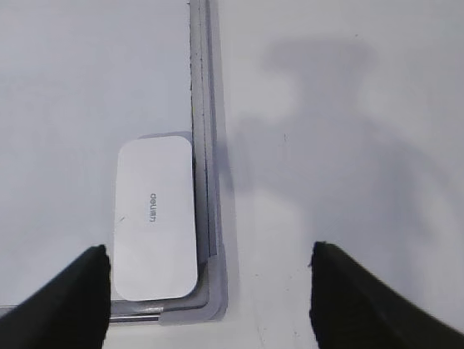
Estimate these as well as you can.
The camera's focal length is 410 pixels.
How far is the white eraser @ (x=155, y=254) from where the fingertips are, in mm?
177
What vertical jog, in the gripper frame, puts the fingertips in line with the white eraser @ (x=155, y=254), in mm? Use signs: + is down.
93
